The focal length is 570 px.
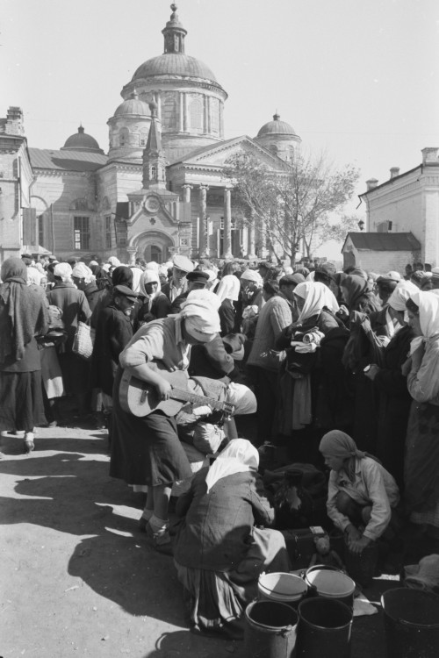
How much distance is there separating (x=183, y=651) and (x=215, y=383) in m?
2.08

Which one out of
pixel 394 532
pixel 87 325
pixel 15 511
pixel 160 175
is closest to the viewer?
pixel 394 532

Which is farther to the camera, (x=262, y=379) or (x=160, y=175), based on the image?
(x=160, y=175)

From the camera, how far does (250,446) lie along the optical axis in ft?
13.2

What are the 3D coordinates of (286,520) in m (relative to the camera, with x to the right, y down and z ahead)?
(0.52, 1.49, 4.43)

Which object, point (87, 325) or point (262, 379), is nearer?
point (262, 379)

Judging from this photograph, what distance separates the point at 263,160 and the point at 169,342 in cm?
5030

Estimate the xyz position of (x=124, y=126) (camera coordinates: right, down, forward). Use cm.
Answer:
(-912, -1938, 5462)

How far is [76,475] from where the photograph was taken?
5.89 meters

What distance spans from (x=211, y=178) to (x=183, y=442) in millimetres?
50004

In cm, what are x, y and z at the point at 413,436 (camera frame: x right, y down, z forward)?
(142, 79, 418)

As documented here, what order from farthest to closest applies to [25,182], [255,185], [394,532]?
[25,182] > [255,185] > [394,532]

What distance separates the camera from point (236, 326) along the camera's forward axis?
9148mm

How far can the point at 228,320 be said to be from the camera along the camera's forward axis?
775 centimetres

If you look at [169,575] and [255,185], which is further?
[255,185]

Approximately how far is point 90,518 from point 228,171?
3057 centimetres

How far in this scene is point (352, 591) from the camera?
3387 millimetres

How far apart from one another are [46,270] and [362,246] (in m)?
19.2

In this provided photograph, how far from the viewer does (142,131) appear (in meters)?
55.0

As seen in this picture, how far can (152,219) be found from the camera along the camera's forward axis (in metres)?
47.4

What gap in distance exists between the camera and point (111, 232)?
5356 cm

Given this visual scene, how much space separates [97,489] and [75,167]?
182ft

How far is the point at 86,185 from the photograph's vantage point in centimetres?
5650
